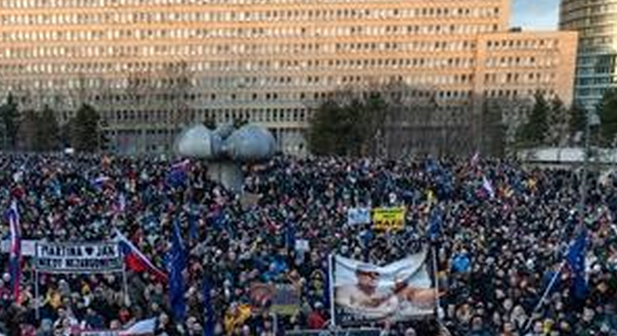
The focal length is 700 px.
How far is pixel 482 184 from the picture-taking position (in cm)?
2915

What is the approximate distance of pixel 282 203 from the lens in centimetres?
2756

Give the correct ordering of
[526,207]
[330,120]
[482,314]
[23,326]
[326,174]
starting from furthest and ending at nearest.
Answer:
[330,120], [326,174], [526,207], [482,314], [23,326]

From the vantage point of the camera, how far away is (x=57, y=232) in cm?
1855

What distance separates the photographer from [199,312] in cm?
1402

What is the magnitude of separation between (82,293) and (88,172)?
20370 millimetres

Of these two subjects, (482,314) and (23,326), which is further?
(482,314)

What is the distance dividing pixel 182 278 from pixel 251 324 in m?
1.70

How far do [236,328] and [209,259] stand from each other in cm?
376

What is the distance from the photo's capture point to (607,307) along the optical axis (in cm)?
1501

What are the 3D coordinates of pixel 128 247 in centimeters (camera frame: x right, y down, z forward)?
(-337, 148, 1264)

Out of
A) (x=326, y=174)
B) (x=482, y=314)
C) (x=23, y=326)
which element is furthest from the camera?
(x=326, y=174)

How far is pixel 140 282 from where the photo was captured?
48.6 feet

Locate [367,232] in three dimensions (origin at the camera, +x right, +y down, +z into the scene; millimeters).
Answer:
(1802, 2056, 22293)

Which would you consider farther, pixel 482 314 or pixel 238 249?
pixel 238 249

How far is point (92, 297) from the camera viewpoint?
13103mm

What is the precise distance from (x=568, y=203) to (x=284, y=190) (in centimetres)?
1129

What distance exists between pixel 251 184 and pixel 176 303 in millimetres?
18718

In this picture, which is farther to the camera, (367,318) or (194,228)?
(194,228)

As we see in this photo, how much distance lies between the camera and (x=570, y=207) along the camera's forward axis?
27.5 metres

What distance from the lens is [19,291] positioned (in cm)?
1323

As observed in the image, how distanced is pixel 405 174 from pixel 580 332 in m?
21.8

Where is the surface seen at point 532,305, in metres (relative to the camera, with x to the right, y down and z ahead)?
(4.55, 2.87, 15.04)
